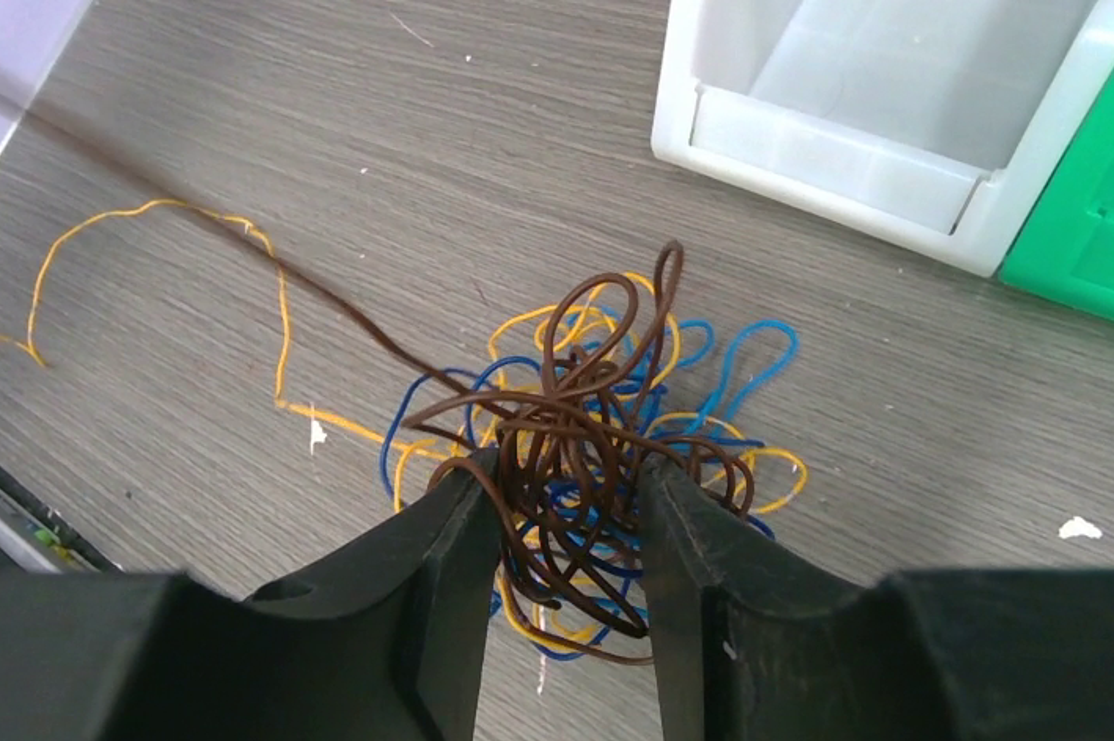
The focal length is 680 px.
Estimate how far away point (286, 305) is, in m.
0.318
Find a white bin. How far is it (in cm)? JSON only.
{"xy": [882, 110], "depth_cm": 25.0}
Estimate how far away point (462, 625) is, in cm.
9.8
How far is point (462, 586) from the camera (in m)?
0.097
